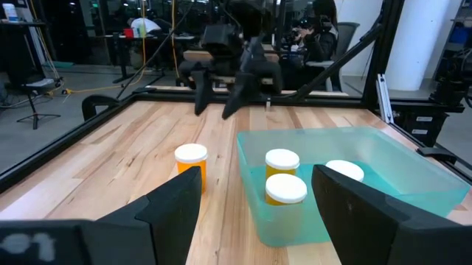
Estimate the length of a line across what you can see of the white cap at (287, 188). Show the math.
True span ~ 4.6 cm
Opposite edges: (265, 188), (306, 188)
Apparent span = 306 - 265 = 41 px
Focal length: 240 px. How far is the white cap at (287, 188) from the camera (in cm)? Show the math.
Distance from the camera = focal length * true span / apparent span = 240 * 4.6 / 41 = 26.9 cm
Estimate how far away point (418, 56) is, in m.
3.37
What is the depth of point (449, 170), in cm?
43.8
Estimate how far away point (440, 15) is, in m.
3.16
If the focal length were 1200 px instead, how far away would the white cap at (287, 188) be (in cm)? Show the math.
Distance from the camera = focal length * true span / apparent span = 1200 * 4.6 / 41 = 134.6 cm
